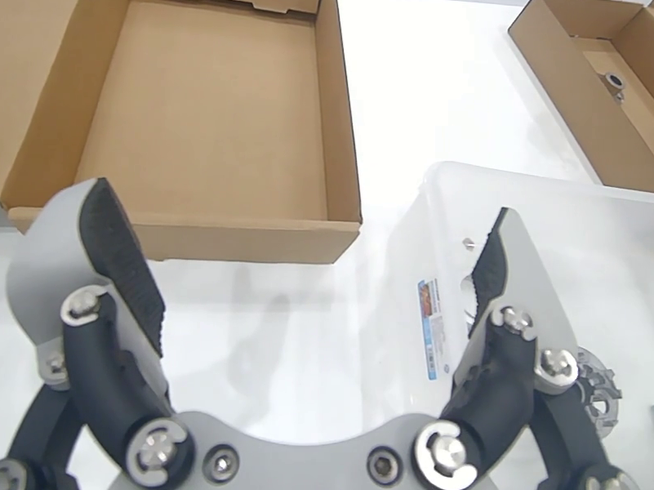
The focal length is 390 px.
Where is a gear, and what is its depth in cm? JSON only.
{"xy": [597, 392], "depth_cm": 24.1}
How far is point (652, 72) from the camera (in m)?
0.509
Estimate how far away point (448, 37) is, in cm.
49.1
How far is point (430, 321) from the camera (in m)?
0.242
